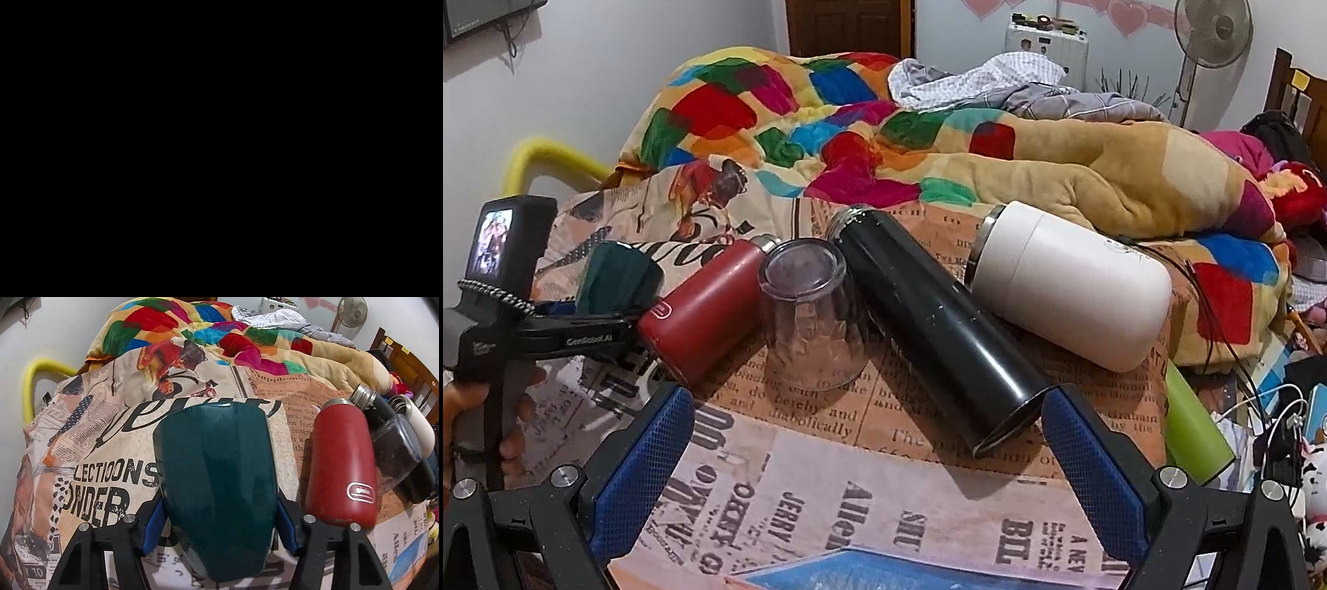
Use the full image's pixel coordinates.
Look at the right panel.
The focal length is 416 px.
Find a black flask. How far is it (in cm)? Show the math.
Position in the image: (938, 326)
Endpoints: (898, 349), (970, 294)
Size in the image = sqrt((970 - 898)^2 + (349 - 294)^2) = 91 px
Actual size ≈ 5.5 cm
Depth = focal length * actual size / size in the image = 416 * 5.5 / 91 = 25.1 cm
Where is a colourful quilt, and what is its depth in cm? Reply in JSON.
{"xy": [877, 131], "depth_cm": 76.9}
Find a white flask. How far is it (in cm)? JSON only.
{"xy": [1072, 286], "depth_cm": 23.5}
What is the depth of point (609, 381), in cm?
28.7
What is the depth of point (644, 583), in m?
0.171
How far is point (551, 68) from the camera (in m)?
0.995
